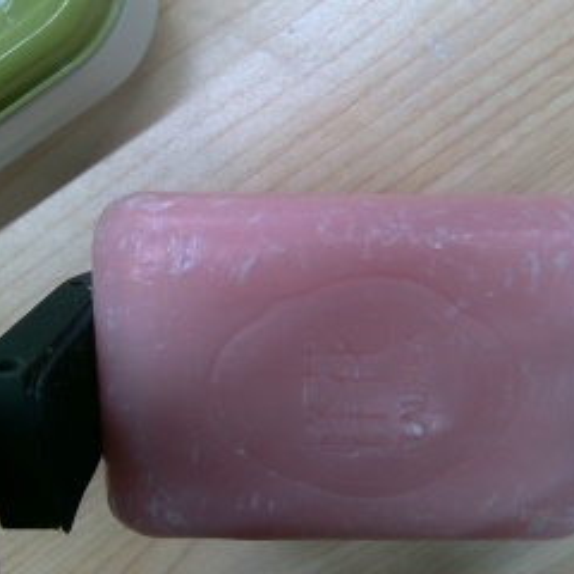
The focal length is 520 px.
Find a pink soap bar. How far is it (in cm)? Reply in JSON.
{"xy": [364, 343], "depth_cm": 6.6}
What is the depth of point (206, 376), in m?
0.07
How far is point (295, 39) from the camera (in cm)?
11.5
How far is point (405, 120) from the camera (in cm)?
11.7
